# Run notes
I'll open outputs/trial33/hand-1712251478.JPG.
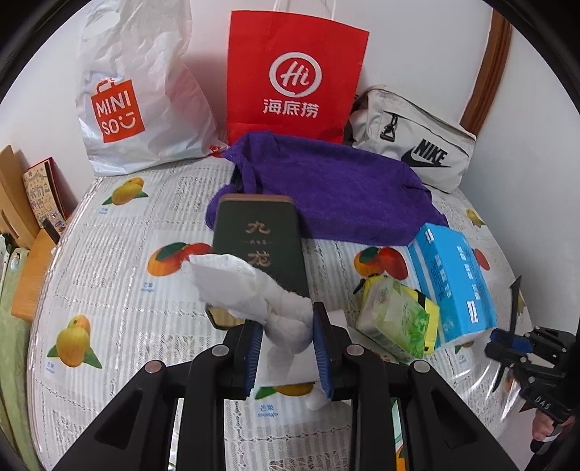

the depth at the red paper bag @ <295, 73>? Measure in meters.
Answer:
0.278 m.
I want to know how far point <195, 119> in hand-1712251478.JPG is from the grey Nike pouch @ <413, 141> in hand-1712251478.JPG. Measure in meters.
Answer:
0.422 m.
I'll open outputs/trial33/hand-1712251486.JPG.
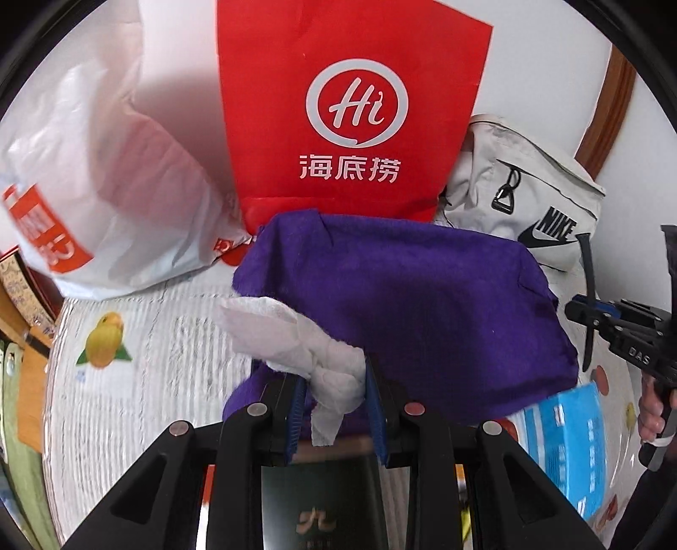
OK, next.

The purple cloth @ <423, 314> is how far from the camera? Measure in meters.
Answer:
0.249 m.
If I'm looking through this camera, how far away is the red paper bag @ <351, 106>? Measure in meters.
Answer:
0.172 m.
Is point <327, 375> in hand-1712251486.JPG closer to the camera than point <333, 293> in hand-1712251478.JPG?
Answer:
Yes.
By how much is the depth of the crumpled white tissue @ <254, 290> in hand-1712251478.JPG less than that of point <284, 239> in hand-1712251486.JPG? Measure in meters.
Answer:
0.142 m.
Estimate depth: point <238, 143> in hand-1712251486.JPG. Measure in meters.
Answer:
0.193 m.
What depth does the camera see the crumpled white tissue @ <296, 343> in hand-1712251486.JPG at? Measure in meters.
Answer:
0.108 m.
